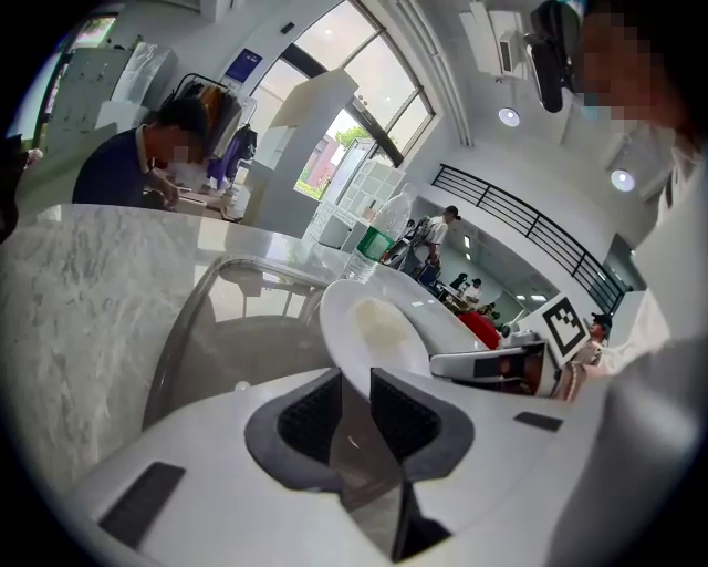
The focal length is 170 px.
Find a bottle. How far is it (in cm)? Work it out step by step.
Pixel: (387, 227)
Opposite edges: (369, 227), (393, 243)
Size in pixels = sqrt((393 - 369)^2 + (243 - 227)^2) = 29 px
Real size ≈ 5.7 cm
Distance = focal length * real size / size in pixels = 170 * 5.7 / 29 = 33.4 cm
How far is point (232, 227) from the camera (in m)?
0.256
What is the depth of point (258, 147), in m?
1.538
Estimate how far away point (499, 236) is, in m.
3.249
